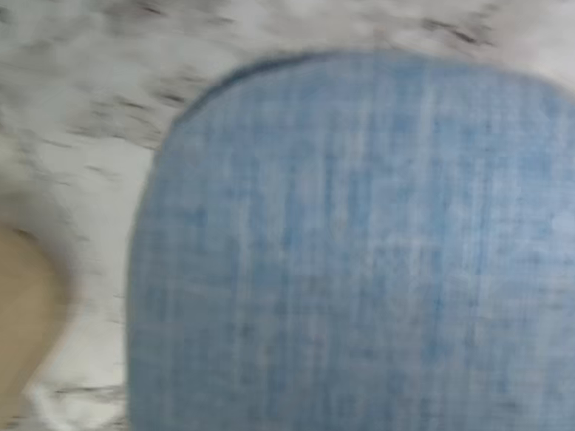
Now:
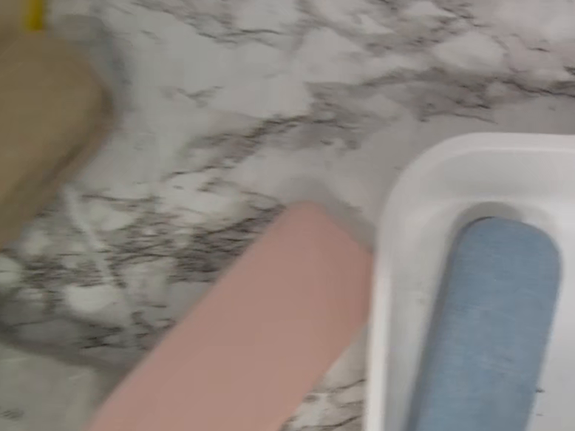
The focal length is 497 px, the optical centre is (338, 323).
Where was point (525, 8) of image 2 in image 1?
[567, 56]
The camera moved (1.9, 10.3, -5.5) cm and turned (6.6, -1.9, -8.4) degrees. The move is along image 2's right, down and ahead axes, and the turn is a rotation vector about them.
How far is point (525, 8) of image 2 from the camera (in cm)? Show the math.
Same point in image 1: (567, 56)
Lens distortion: small, but non-square pixels can throw off triangulation
Estimated depth ≈ 29.6 cm
